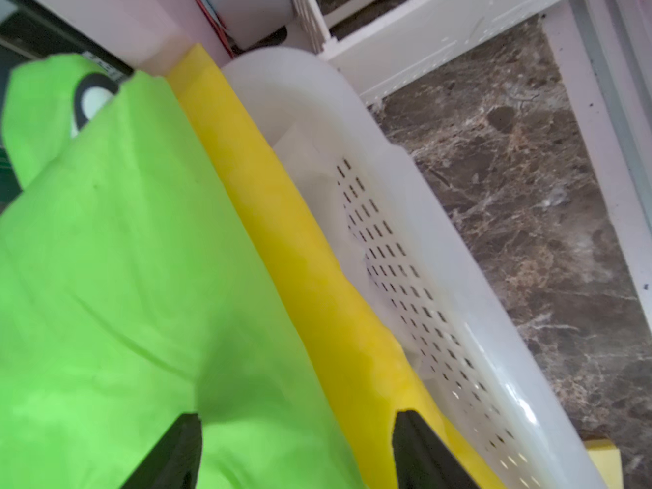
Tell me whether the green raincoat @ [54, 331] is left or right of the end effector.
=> left
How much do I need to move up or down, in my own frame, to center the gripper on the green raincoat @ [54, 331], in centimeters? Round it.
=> up: 2
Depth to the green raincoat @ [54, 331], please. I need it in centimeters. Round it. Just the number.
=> 10
